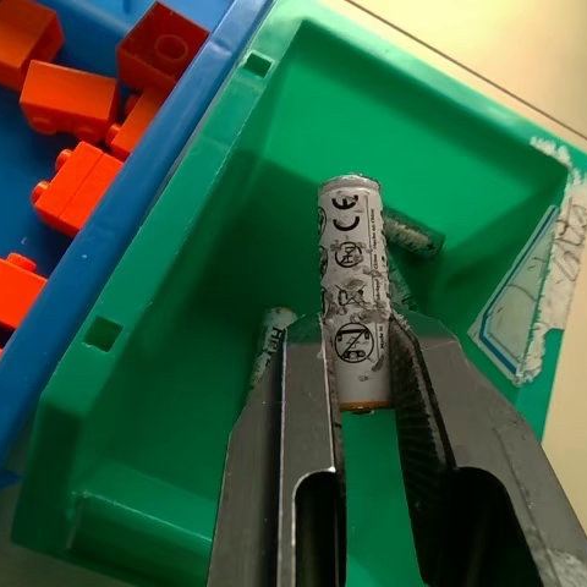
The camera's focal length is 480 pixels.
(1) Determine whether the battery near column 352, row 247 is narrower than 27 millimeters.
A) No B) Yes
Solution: B
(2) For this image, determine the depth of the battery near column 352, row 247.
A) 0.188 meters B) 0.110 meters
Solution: B
